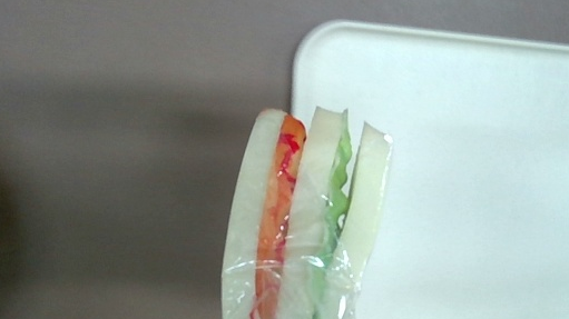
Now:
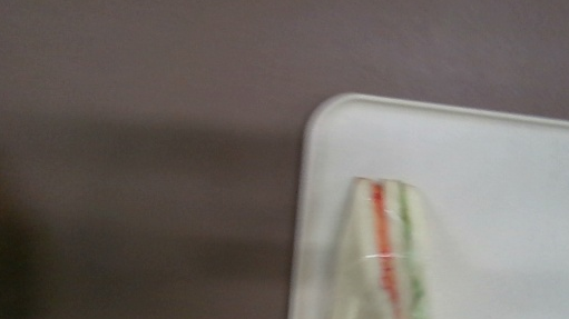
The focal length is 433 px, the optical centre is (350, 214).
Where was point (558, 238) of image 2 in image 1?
[542, 163]
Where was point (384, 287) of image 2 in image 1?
moved
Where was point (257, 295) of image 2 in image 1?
hidden
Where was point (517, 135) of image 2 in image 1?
[502, 60]
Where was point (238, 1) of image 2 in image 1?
out of view
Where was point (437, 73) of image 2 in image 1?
out of view
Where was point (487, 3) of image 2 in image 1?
out of view
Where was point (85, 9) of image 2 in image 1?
out of view
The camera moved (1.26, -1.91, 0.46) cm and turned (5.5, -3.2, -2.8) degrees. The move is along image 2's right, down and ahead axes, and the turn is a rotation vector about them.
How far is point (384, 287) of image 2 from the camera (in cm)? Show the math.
In image 1: it moved, so can't triangulate
Depth by eye ~ 29.0 cm
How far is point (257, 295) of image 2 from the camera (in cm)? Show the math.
In image 1: hidden, so can't triangulate
Depth by eye ~ 34.0 cm
